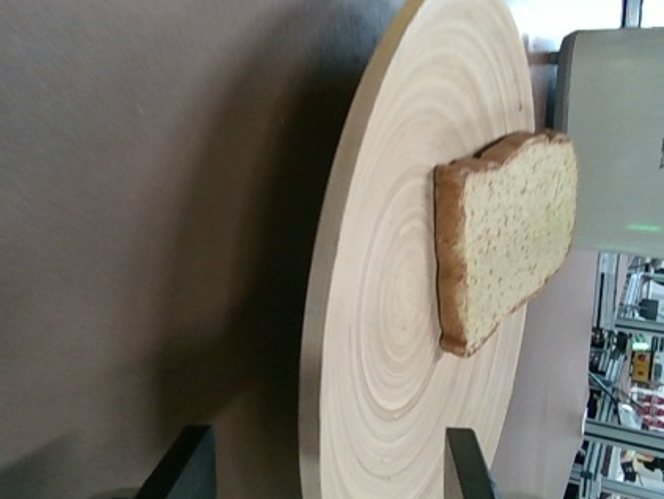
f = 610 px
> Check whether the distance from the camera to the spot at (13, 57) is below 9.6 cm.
no
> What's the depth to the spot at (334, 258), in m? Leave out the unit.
0.176
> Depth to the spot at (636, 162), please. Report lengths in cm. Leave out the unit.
62.3
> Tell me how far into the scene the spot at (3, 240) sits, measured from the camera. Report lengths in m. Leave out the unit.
0.139
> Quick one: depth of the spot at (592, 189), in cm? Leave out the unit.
65.8
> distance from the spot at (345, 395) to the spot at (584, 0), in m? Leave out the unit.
0.760
